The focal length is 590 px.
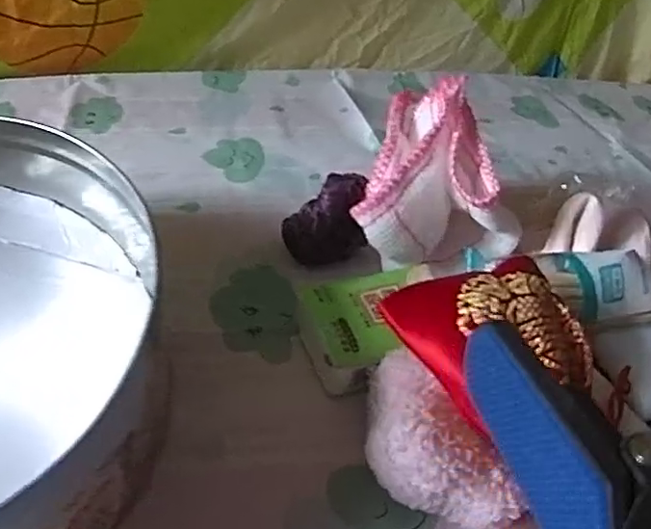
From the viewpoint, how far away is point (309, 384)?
25.8cm

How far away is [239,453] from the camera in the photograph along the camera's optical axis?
22.6 cm

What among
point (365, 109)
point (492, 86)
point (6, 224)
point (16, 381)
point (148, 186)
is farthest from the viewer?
point (492, 86)

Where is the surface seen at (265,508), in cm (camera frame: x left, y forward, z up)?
(1.9, 20.8, -9.2)

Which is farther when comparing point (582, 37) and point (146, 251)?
point (582, 37)

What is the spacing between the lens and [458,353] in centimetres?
19.4

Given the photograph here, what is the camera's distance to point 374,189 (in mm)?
287

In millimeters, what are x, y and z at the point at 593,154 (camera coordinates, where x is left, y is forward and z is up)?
(-238, 474, 85)

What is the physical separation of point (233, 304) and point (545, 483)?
221 millimetres

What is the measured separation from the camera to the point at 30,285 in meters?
0.265

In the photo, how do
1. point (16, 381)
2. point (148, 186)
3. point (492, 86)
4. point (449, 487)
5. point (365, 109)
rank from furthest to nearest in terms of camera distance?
point (492, 86) > point (365, 109) > point (148, 186) > point (16, 381) > point (449, 487)

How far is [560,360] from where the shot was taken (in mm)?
199

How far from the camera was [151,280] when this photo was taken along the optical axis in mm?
200

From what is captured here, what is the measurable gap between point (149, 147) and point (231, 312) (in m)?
0.178

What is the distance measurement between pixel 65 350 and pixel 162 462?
0.227 ft

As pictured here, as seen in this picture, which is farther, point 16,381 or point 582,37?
point 582,37

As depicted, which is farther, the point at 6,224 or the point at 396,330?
the point at 6,224

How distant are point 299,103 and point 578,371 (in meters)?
0.356

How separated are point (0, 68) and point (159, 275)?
0.384 m

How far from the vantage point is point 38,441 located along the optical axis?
0.669 feet

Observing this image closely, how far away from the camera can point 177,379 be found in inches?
9.83

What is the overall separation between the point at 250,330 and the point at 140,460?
0.098 metres

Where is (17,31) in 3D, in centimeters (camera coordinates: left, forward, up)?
(26.2, 42.5, 19.5)
